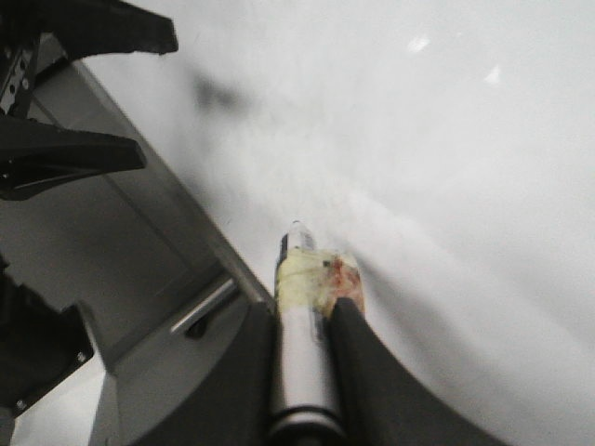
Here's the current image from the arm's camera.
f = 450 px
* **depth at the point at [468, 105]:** 196 millimetres
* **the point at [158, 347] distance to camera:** 1488 millimetres
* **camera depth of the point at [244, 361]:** 84 millimetres
